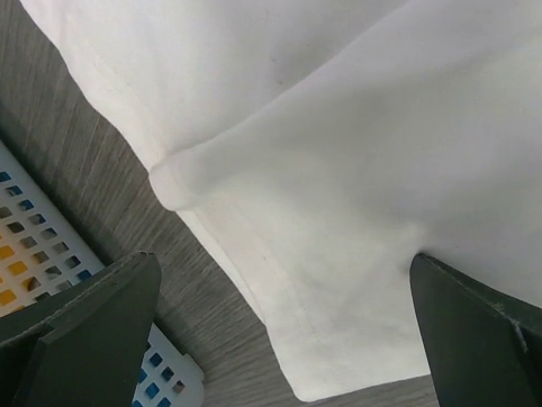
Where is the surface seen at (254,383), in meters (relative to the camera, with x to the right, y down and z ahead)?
(-0.009, 0.103, 0.250)

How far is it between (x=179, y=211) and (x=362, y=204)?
85mm

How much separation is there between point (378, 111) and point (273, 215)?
0.060m

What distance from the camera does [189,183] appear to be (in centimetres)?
17.5

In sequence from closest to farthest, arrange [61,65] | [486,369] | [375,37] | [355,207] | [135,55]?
[486,369] → [375,37] → [355,207] → [135,55] → [61,65]

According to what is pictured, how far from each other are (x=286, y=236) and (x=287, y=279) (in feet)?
0.069

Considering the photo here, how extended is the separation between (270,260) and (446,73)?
3.96 inches

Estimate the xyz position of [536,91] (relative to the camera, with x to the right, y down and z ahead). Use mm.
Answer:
(66, -28, 105)

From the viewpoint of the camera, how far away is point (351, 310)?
0.169 metres

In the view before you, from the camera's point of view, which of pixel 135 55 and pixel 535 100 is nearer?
pixel 535 100

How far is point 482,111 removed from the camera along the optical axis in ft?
0.372

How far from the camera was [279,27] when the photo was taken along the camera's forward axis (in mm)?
134

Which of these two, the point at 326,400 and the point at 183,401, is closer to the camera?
the point at 326,400

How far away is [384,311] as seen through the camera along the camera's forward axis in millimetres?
162

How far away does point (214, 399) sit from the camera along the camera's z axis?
0.288 m

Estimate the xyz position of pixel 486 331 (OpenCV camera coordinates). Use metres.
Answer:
(0.046, 0.027, 0.092)

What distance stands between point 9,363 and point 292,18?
11.1 centimetres

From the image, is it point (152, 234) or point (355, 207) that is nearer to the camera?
point (355, 207)

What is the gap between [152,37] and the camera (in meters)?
0.160

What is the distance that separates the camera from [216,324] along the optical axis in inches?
9.61

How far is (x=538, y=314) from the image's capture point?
0.089m

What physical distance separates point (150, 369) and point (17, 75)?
0.575ft

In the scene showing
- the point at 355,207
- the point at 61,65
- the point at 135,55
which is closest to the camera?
the point at 355,207
